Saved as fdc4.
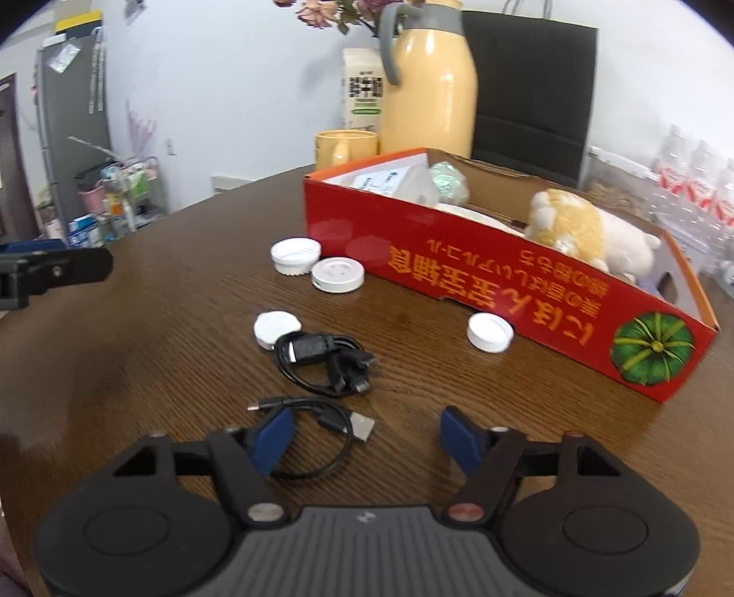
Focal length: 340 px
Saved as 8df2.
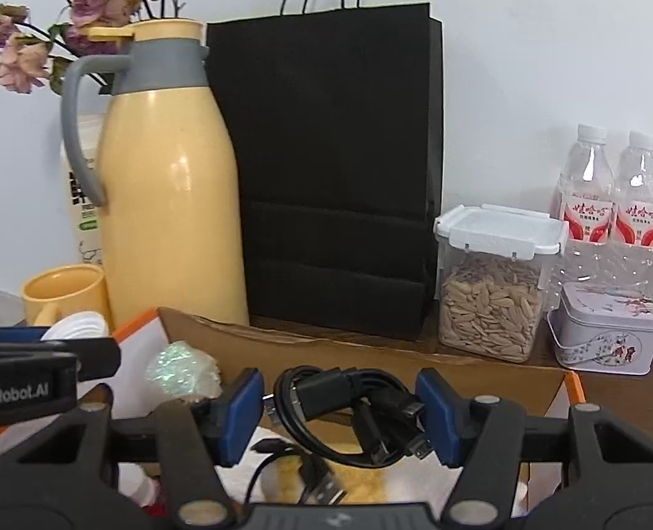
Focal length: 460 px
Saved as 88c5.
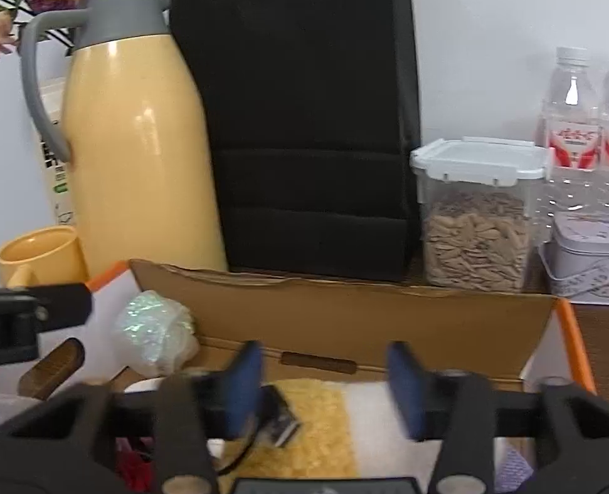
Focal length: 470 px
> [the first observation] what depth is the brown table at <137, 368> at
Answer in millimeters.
Approximately 189mm.
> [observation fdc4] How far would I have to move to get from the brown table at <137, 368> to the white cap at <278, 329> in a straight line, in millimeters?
Estimated: 102mm.
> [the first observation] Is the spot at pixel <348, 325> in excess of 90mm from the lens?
yep
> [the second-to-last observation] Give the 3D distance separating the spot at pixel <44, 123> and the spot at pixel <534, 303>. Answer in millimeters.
846mm or so.
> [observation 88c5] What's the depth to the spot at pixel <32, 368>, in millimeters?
It's roughly 266mm from the lens.
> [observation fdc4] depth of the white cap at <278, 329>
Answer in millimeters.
Close to 203mm.
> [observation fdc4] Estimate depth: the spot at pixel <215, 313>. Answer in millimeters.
About 235mm from the camera.
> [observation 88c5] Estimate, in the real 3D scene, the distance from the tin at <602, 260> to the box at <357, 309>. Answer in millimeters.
approx 229mm
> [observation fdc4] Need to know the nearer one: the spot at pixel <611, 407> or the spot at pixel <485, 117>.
The spot at pixel <611, 407> is in front.
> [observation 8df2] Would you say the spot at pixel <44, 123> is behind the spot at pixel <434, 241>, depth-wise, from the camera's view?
yep
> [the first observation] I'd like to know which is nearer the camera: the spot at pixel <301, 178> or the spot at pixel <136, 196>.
I'd say the spot at pixel <301, 178>.
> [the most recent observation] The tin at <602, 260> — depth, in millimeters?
Maybe 347mm.
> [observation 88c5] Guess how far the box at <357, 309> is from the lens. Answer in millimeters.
Somewhere near 305mm.
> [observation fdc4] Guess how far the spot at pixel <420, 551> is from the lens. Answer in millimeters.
46mm from the camera.
